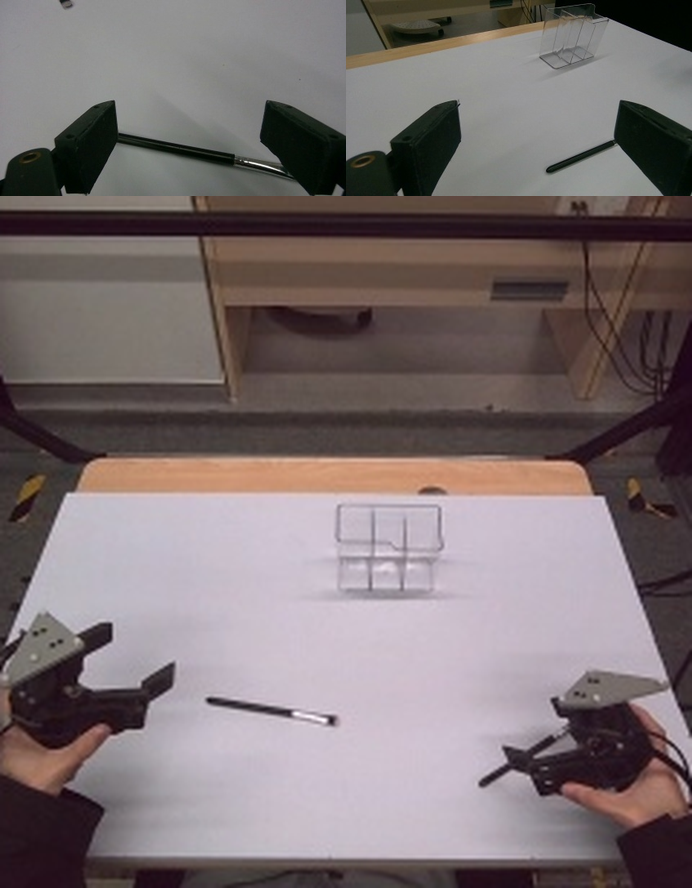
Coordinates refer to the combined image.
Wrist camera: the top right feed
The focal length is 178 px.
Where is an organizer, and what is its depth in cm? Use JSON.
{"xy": [571, 34], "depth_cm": 32.3}
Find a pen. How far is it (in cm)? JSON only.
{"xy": [580, 157], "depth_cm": 22.0}
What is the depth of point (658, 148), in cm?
6.8
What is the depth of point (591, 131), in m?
0.255
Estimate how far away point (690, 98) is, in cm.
32.5
